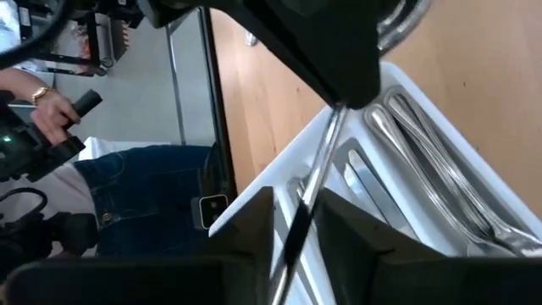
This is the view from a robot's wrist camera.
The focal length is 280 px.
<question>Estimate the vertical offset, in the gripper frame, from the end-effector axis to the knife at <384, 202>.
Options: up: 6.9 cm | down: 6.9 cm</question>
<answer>down: 6.9 cm</answer>
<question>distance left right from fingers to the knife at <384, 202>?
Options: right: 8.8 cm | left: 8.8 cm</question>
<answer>right: 8.8 cm</answer>
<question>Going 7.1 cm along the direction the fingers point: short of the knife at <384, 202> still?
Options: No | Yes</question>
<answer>Yes</answer>
